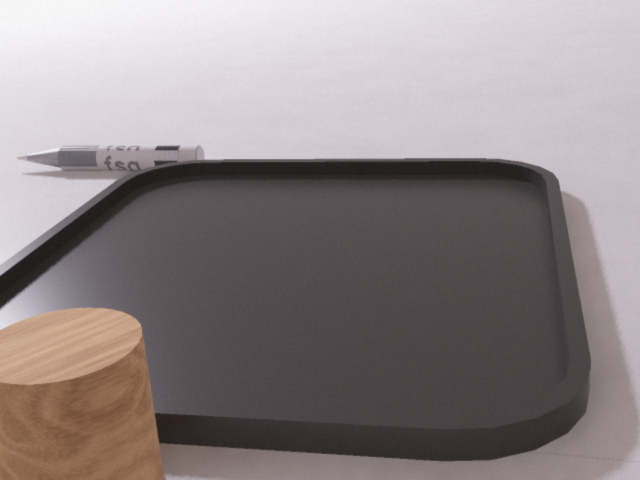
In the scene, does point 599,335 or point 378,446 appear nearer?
point 378,446

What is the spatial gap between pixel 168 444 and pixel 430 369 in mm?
101

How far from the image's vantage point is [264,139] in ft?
2.285

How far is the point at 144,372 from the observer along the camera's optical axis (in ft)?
0.860

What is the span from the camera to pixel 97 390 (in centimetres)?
24.4

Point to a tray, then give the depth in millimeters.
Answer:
(333,302), 395 millimeters

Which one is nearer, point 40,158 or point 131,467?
point 131,467

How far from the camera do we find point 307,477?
0.917 feet

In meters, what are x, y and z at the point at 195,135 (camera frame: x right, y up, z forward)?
(-0.102, 0.086, 0.723)

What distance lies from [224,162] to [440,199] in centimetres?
15.7

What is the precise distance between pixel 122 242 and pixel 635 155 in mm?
344

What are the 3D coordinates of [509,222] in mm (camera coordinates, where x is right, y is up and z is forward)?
(103, 9, 477)

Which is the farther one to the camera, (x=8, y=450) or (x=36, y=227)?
(x=36, y=227)

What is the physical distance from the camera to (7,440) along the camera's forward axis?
24.8 cm

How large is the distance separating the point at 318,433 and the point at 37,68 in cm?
94.3

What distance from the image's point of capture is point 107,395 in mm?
247

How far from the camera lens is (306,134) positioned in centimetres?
70.4

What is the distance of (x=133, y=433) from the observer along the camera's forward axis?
257 millimetres
